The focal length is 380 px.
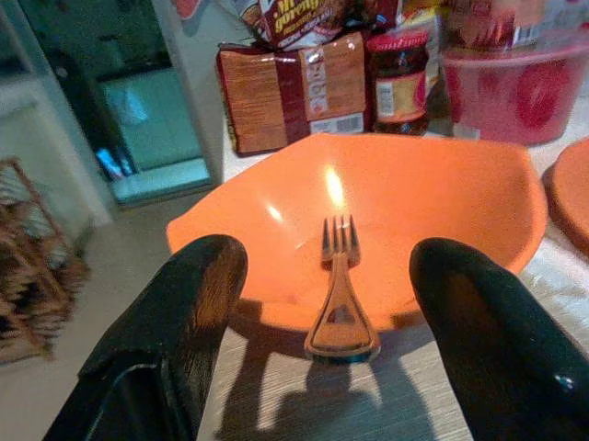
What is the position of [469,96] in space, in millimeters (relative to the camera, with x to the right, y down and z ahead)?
(161, -114, 345)

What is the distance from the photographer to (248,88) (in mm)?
413

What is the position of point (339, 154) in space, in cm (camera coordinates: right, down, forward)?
(3.1, -4.7, 27.4)

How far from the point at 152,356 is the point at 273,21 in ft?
1.319

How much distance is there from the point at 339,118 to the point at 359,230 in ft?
0.736

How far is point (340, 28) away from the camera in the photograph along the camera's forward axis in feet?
1.322

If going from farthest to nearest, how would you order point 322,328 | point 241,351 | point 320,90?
point 320,90, point 241,351, point 322,328

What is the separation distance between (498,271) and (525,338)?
0.018m

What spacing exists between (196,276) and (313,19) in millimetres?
389

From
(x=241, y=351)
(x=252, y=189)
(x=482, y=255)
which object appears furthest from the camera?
(x=252, y=189)

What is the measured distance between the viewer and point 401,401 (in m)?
0.160

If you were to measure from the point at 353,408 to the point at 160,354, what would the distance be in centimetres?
12.9

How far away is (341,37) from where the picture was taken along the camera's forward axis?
1.336ft

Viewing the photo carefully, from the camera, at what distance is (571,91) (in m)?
0.327

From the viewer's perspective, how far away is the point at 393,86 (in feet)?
1.262

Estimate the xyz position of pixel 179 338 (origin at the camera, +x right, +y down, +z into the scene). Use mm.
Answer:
(-19, 20, 61)

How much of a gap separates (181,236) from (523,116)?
313 mm

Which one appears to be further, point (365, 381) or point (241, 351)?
point (241, 351)

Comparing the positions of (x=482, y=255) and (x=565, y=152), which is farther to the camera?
(x=565, y=152)

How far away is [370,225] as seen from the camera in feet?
0.832

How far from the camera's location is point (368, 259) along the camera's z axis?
0.237 meters

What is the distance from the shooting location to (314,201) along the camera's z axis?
0.262 m

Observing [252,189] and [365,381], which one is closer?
[365,381]
